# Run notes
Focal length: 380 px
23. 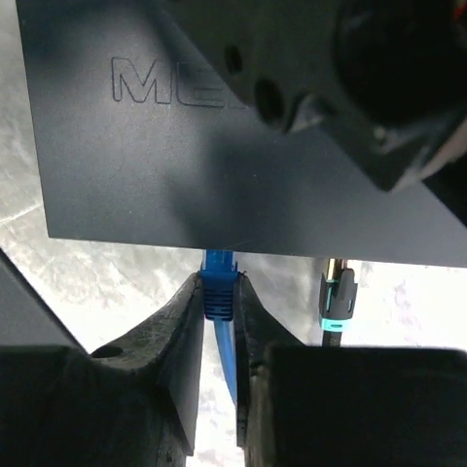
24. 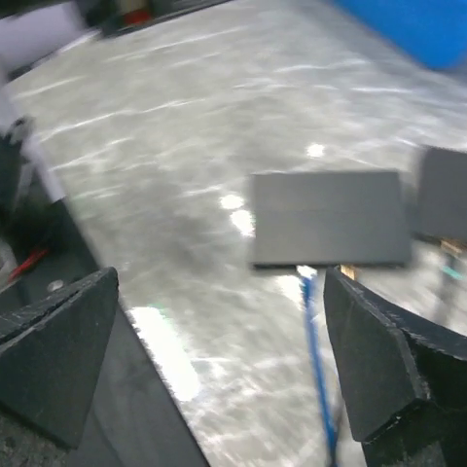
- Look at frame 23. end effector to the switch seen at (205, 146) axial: 0.4 inches
